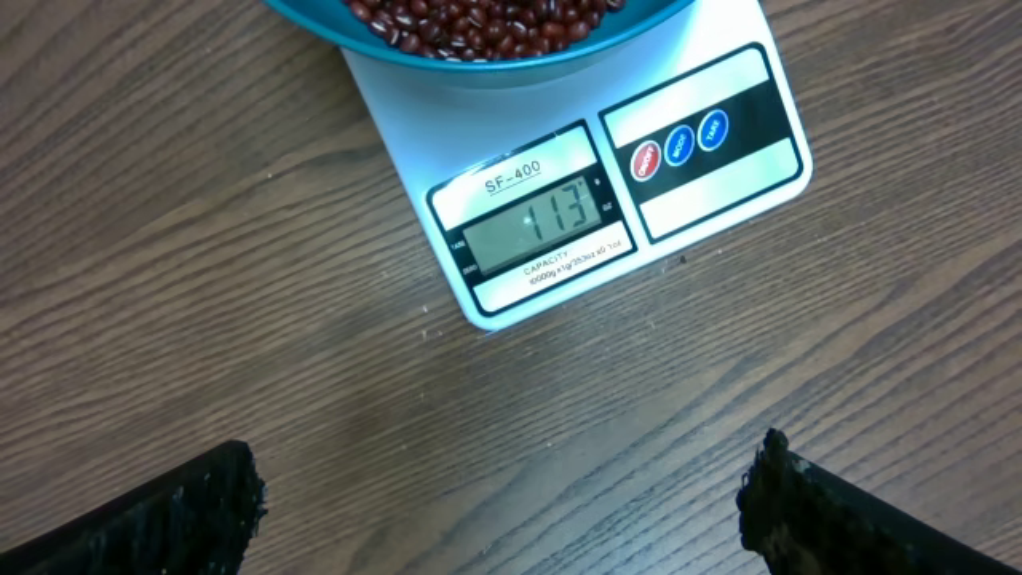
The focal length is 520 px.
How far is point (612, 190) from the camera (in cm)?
20.5
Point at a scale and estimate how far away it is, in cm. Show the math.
Pixel: (577, 173)
Endpoints: (409, 197), (771, 34)
Span in the image = √((771 − 409)² + (197 − 34)²) = 397 px
True span ≈ 15.2 cm
Distance from the camera = focal length × true span / span in the image = 520 × 15.2 / 397 = 19.9 cm
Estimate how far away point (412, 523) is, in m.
0.229
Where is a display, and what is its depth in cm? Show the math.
Pixel: (548, 218)
Endpoints: (472, 252), (593, 198)
Span in the image = √((593 − 472)² + (252 − 198)²) = 133 px
True span ≈ 5.2 cm
Distance from the camera = focal length × true span / span in the image = 520 × 5.2 / 133 = 20.3 cm
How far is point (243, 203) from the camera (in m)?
0.222
